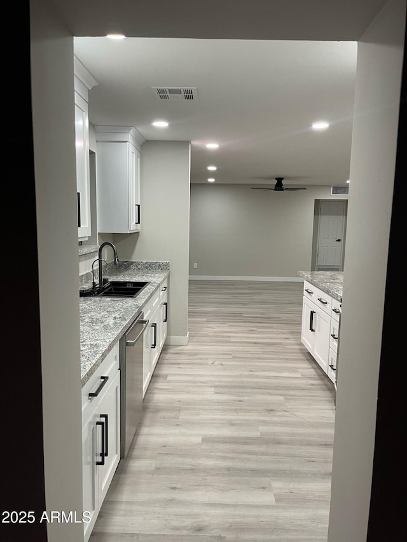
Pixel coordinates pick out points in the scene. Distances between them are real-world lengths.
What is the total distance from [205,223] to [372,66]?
8.96 metres

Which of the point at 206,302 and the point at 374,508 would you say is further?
the point at 206,302

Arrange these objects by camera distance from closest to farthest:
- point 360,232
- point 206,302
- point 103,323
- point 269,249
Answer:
point 360,232, point 103,323, point 206,302, point 269,249

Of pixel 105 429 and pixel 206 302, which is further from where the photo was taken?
pixel 206 302

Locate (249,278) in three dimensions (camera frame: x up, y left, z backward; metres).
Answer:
(-0.19, -1.18, -10.21)

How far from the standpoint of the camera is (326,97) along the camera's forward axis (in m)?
2.82

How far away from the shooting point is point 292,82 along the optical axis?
8.21 ft

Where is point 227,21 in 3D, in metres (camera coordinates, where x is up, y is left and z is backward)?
(0.67, -0.07, -1.06)

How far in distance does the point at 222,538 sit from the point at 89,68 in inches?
102

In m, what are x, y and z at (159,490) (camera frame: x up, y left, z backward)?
(-1.22, 0.25, -2.22)

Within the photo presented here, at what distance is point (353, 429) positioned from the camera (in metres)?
1.18

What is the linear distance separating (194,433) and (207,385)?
0.88 meters

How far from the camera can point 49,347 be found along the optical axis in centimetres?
102

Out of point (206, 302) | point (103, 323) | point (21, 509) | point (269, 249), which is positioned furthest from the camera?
point (269, 249)

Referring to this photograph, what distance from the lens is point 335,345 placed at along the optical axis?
346 centimetres

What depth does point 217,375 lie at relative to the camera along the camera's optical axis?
397cm

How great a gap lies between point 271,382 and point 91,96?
291 cm

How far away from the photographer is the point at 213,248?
10117mm

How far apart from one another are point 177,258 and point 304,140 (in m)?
1.94

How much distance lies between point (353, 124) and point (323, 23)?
345 mm

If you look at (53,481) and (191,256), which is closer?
(53,481)

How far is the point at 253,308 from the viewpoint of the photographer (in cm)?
710

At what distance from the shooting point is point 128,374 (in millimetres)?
2338
